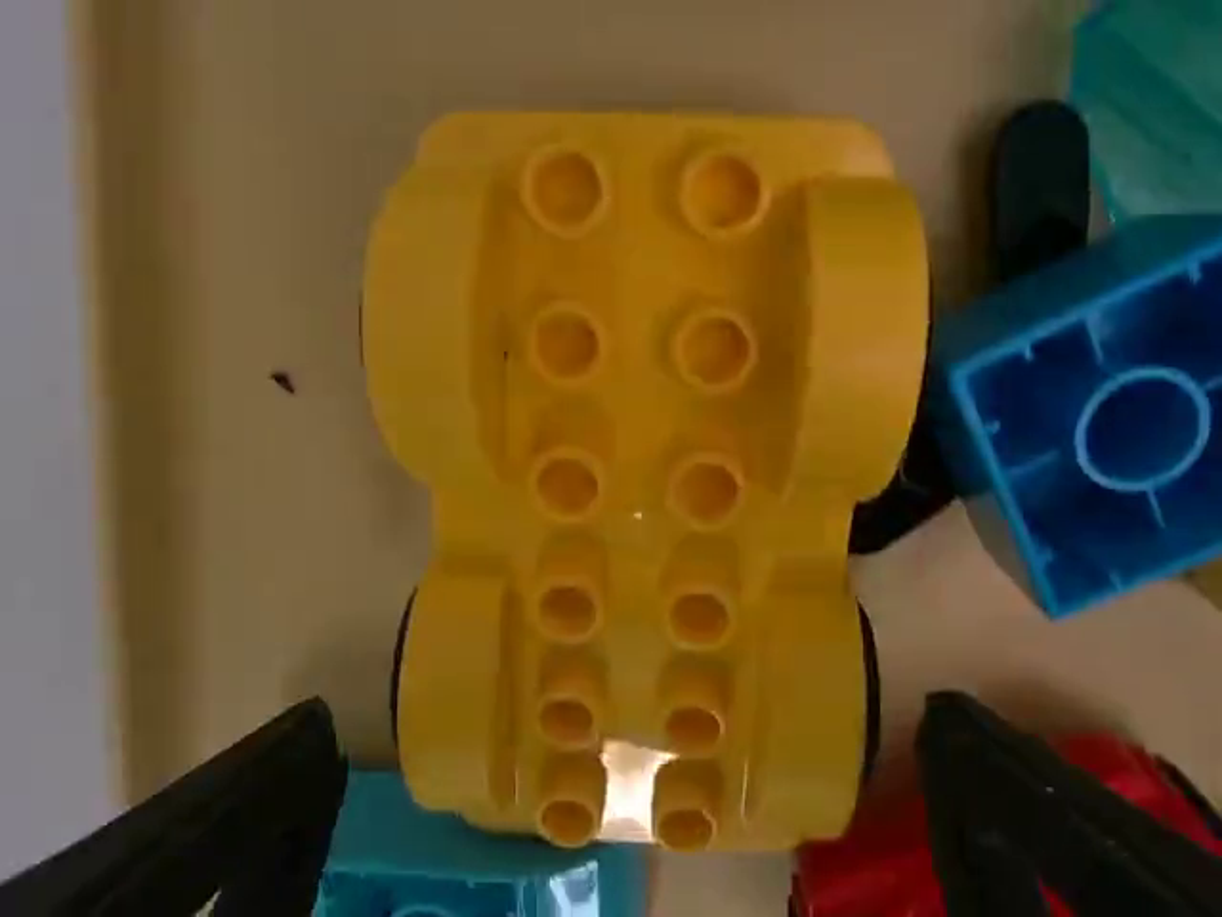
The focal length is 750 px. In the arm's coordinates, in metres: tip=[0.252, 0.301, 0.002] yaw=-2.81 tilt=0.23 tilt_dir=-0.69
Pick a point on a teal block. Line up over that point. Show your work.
Teal block: at (438, 858)
Spot straight below the gripper: (635, 715)
Gap right in the image ≈ -0.029 m
Gap up in the image ≈ -0.027 m
Image right, in the arm's axes = (cos(yaw), sin(yaw)) = (cos(-2.81), sin(-2.81)) = (-0.946, -0.326)
Image up, in the arm's axes = (-sin(yaw), cos(yaw)) = (0.326, -0.946)
Move = gap right * image right + gap up * image up = -0.029 * (-0.946, -0.326) + (-0.027) * (0.326, -0.946) = (0.019, 0.035) m
Target = tip + move = (0.252, 0.301) + (0.019, 0.035) = (0.271, 0.336) m
Length of the move = sqrt(0.019^2 + 0.035^2) = 0.040 m
Lined up before moving (within 0.02 m)? 0.040 >= 0.02, so no
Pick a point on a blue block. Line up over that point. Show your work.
Blue block: at (1096, 411)
Spot straight below the gripper: (635, 715)
Gap right in the image ≈ 0.052 m
Gap up in the image ≈ 0.041 m
Image right, in the arm's axes = (cos(yaw), sin(yaw)) = (cos(-2.81), sin(-2.81)) = (-0.946, -0.326)
Image up, in the arm's axes = (-sin(yaw), cos(yaw)) = (0.326, -0.946)
Move = gap right * image right + gap up * image up = 0.052 * (-0.946, -0.326) + 0.041 * (0.326, -0.946) = (-0.036, -0.056) m
Target = tip + move = (0.252, 0.301) + (-0.036, -0.056) = (0.216, 0.245) m
Length of the move = sqrt((-0.036)^2 + (-0.056)^2) = 0.067 m
Lined up before moving (within 0.02 m)? 0.067 >= 0.02, so no
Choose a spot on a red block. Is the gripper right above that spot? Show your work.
Red block: at (898, 839)
Spot straight below the gripper: (635, 715)
Gap right in the image ≈ 0.039 m
Gap up in the image ≈ -0.027 m
Image right, in the arm's axes = (cos(yaw), sin(yaw)) = (cos(-2.81), sin(-2.81)) = (-0.946, -0.326)
Image up, in the arm's axes = (-sin(yaw), cos(yaw)) = (0.326, -0.946)
Move = gap right * image right + gap up * image up = 0.039 * (-0.946, -0.326) + (-0.027) * (0.326, -0.946) = (-0.046, 0.013) m
Target = tip + move = (0.252, 0.301) + (-0.046, 0.013) = (0.206, 0.314) m
Length of the move = sqrt((-0.046)^2 + 0.013^2) = 0.048 m
Lined up (within 0.02 m)? 0.048 >= 0.02, so no
